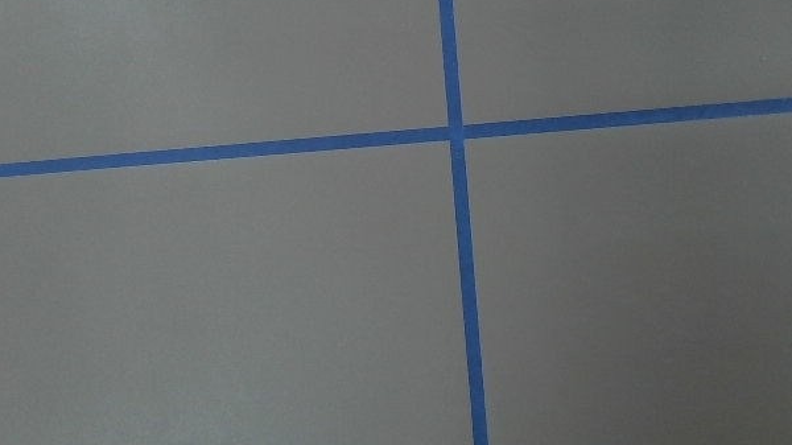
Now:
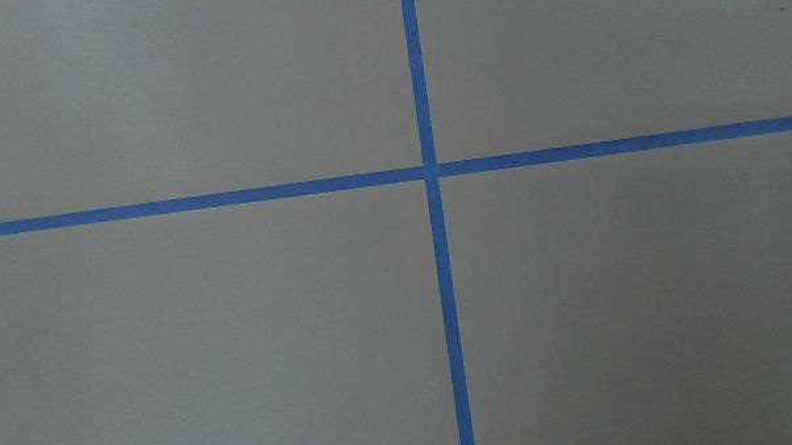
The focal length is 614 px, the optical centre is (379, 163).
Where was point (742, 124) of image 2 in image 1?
[784, 100]
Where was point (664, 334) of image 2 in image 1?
[687, 311]
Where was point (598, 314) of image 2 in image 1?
[620, 288]
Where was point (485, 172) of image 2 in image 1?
[512, 136]
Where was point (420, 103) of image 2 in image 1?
[449, 61]
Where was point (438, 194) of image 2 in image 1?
[463, 156]
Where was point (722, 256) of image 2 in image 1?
[753, 235]
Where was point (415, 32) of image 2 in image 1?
out of view
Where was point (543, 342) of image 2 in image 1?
[561, 313]
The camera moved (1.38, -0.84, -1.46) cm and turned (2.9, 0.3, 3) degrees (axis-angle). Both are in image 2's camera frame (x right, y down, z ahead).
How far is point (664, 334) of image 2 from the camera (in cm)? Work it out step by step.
In image 1: (687, 311)
Lens distortion: small
Without the rotation = (687, 311) rotated by (-2.9, -0.3, -3) degrees = (695, 327)
Shift in x = 695 - 664 = 31 px
Pixels from centre = 695 - 379 = 316 px
Depth = (focal length × move right - pixels from centre × move ahead) / shift = (614 × 1.38 - 316 × (-1.46)) / 31 = (847.32 - (-461.36)) / 31 = 1308.68 / 31 = 42.2 cm
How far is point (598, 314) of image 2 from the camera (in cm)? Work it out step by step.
In image 1: (620, 288)
Lens distortion: small
Without the rotation = (620, 288) rotated by (-2.9, -0.3, -3) degrees = (626, 308)
Shift in x = 626 - 598 = 28 px
Pixels from centre = 626 - 379 = 247 px
Depth = (focal length × move right - pixels from centre × move ahead) / shift = (614 × 1.38 - 247 × (-1.46)) / 28 = (847.32 - (-360.62)) / 28 = 1207.94 / 28 = 43.1 cm
